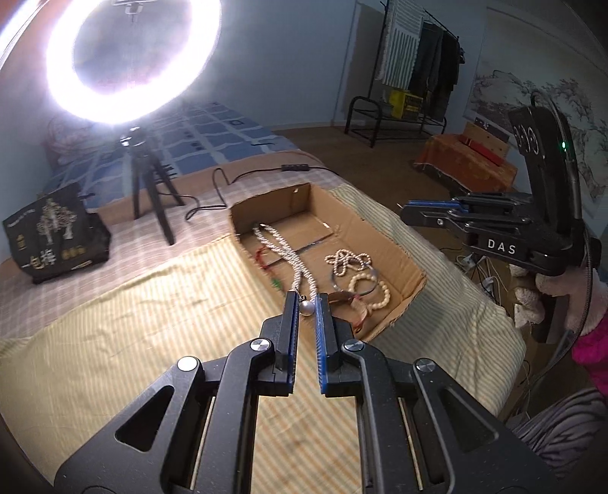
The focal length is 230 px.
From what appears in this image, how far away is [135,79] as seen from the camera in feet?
0.67

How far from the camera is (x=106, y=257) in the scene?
11.96 inches

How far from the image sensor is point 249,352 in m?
0.07

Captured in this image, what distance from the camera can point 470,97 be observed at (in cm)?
207.4

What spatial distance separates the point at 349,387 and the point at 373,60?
260.0 centimetres

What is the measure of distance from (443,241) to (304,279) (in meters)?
0.93

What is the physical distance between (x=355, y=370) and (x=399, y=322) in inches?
10.59

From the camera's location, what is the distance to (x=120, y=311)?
0.803 feet

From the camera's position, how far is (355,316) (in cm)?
29.1

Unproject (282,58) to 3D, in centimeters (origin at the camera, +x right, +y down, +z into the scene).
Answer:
(-16.4, -138.9, 140.1)

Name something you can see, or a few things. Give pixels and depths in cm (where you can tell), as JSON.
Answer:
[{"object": "long pearl necklace", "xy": [283, 251]}, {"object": "cardboard box", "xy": [382, 239], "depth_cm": 33.6}, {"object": "small silver ball", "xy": [307, 308]}, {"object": "bead bracelet", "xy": [374, 293]}, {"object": "striped cloth", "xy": [114, 323], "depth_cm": 22.9}, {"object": "looped bead strand", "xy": [344, 260]}]

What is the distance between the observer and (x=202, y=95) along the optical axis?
1281 mm

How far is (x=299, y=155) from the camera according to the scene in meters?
0.66

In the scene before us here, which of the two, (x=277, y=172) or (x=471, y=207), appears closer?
(x=471, y=207)

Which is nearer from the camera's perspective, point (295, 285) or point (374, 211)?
point (295, 285)

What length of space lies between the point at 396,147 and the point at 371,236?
6.226ft

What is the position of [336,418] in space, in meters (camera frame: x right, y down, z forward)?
(0.036, 0.195, 0.199)

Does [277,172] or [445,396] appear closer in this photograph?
[445,396]
